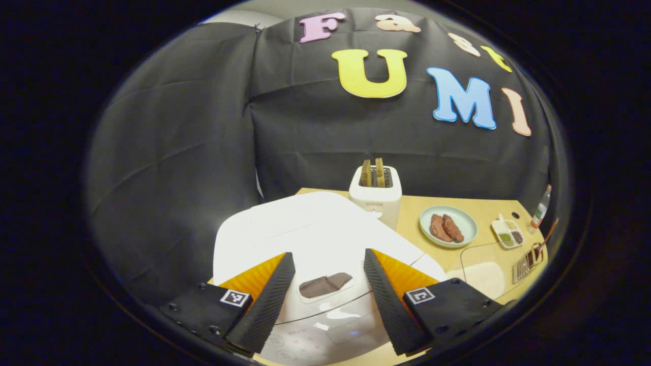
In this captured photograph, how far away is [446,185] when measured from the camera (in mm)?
588

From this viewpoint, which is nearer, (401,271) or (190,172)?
(401,271)

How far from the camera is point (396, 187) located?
376 millimetres

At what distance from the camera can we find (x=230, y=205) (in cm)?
78.7

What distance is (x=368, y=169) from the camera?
0.467 meters

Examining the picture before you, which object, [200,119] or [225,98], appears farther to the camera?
[225,98]

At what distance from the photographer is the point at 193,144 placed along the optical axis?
53.8 centimetres

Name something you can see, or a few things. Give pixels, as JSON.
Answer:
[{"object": "rounded plastic rice cooker", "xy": [315, 239]}]

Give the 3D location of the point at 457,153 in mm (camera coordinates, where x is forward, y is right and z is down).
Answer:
(505, 550, -149)

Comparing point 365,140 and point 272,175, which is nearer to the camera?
point 365,140

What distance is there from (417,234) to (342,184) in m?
0.455

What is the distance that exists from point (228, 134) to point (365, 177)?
0.743m

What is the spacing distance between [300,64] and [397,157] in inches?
27.97

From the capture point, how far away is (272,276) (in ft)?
0.332

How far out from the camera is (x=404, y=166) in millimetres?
643

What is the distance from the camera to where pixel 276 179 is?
3.082ft

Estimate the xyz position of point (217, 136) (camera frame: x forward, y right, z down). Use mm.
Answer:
(656, -552, -280)

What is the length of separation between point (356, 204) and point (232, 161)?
725mm
